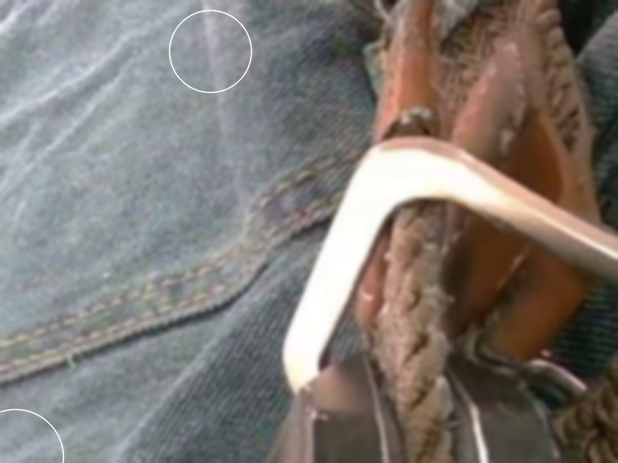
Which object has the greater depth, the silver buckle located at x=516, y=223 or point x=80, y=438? point x=80, y=438
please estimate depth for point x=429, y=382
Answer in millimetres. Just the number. 79
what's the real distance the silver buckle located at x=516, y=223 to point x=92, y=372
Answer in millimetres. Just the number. 123
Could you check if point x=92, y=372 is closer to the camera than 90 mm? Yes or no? no
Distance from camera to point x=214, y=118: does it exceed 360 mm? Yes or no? no
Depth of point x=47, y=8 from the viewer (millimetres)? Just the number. 283
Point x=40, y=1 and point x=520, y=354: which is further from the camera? point x=40, y=1
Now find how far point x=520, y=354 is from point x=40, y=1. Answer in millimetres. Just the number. 235
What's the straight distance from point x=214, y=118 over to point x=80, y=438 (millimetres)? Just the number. 76
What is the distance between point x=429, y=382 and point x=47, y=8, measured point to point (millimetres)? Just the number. 235
